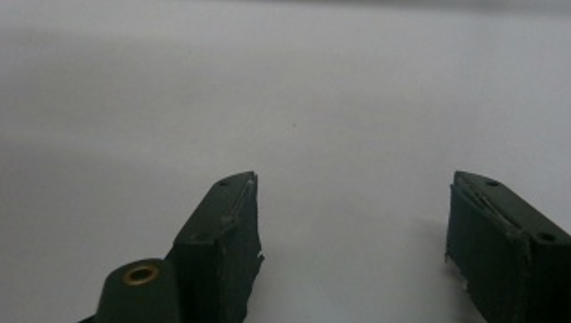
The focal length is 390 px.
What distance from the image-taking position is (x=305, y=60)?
170mm

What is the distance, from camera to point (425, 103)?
0.142m

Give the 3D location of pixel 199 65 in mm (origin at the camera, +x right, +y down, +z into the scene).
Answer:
(-39, -43, 184)

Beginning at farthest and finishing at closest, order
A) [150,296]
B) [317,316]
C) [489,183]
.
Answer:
[317,316] > [489,183] > [150,296]

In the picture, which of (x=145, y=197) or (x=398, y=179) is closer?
(x=398, y=179)

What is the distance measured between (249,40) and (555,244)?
156 mm

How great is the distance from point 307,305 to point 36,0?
25.2cm

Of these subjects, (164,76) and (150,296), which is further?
(164,76)

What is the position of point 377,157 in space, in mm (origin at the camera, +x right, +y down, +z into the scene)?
(32, -1, 134)

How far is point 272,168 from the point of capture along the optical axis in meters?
0.142

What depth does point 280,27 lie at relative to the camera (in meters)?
0.186

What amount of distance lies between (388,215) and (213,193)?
5.9 centimetres

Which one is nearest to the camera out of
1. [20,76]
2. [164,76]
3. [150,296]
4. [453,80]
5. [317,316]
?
[150,296]

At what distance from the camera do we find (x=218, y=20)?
200 millimetres

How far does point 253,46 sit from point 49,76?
105mm

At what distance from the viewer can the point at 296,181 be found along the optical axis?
0.448ft

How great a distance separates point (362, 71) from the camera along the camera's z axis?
0.158 m

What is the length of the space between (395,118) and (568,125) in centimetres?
5.7

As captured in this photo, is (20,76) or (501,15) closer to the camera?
(501,15)

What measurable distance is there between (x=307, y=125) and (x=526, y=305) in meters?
0.101

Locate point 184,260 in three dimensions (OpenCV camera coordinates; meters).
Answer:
(-0.018, 0.018, 0.071)

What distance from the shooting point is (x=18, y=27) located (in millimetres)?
240

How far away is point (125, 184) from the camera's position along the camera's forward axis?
0.155 meters
